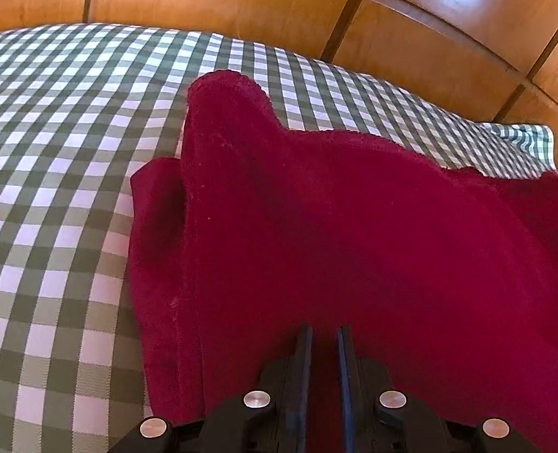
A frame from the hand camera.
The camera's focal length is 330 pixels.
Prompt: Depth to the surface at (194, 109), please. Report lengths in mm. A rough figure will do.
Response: It's roughly 170 mm from the lens.

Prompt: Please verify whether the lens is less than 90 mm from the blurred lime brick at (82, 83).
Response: I don't see any blurred lime brick in this image.

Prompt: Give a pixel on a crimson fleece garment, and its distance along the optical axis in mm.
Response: (379, 239), 159 mm

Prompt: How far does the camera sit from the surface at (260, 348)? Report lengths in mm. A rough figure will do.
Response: Roughly 109 mm from the viewpoint.

